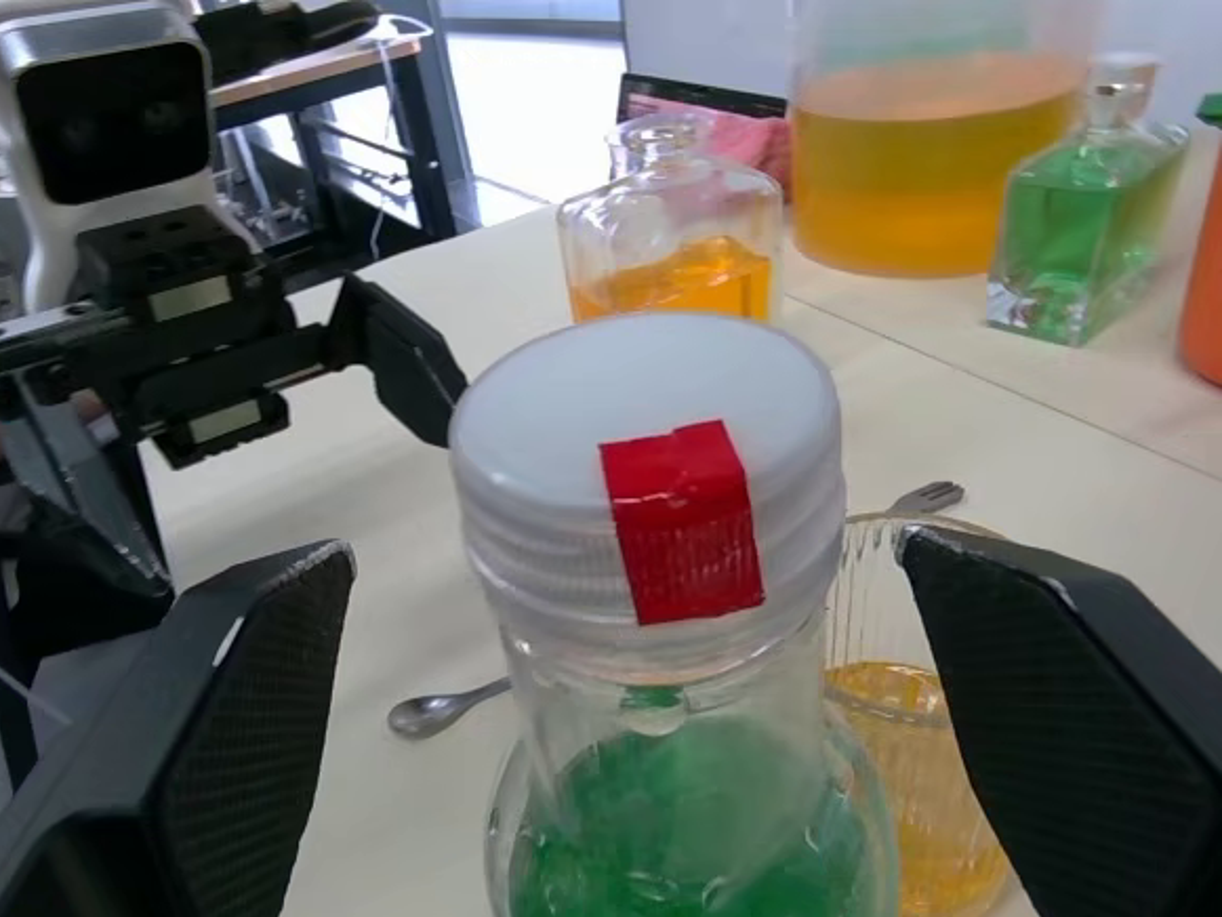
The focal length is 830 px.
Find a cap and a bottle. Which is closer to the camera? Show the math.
Cap: at (587, 552), depth ≈ 6.9 cm
Bottle: at (682, 236), depth ≈ 36.7 cm
Comparison: 6.9 < 36.7
Closer: cap
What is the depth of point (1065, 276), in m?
0.411
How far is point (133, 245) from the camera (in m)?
0.206
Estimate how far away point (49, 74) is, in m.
0.170
